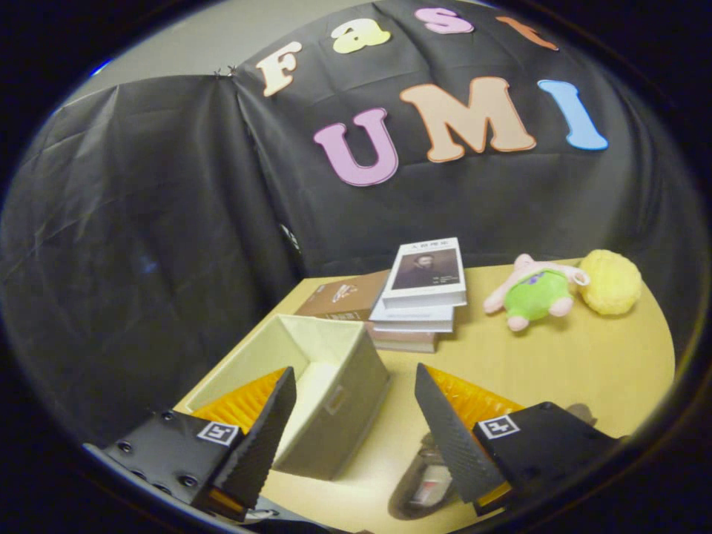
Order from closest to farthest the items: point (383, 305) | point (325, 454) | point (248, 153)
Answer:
point (325, 454)
point (383, 305)
point (248, 153)

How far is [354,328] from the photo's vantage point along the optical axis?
0.33 m

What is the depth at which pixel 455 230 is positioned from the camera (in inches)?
31.45

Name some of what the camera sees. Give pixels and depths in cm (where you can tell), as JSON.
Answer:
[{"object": "pale wooden desk", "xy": [544, 364], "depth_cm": 28.9}, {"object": "fuzzy yellow ball", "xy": [610, 282]}, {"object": "brown book", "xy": [345, 297], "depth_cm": 61.8}, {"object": "storage box", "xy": [321, 370], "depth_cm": 44.8}]

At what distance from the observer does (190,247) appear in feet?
2.30

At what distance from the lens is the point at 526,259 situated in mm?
501

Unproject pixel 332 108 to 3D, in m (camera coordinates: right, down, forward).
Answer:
(-0.091, -0.703, 0.746)

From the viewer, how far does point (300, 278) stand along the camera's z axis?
1.17 m

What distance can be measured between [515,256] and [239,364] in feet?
2.88

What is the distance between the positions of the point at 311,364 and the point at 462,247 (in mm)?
673

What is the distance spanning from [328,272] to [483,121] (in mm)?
995

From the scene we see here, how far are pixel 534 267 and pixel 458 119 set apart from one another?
1.865 feet

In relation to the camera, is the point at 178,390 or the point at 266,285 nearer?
the point at 178,390

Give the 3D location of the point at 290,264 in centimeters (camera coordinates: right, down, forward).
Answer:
(-31.0, -1.6, 112.3)

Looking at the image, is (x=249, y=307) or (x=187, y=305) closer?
(x=187, y=305)

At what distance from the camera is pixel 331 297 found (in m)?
0.66

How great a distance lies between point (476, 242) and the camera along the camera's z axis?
783mm

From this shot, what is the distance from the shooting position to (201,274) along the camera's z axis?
2.389 ft
